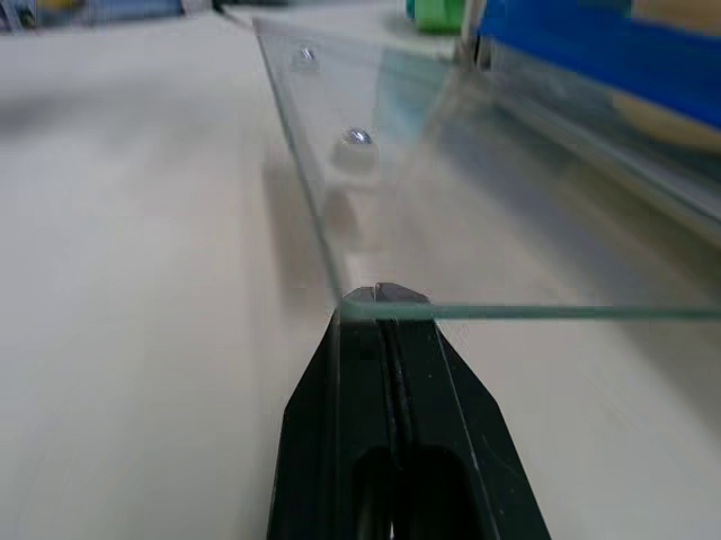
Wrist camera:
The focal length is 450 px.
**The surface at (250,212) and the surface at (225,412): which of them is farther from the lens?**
the surface at (250,212)

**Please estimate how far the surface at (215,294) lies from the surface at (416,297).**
11.9 cm

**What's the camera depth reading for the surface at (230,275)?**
18.9 cm

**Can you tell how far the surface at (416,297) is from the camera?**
8.3 cm

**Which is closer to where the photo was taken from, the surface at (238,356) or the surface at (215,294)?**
the surface at (238,356)

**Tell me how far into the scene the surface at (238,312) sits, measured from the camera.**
17.2 cm

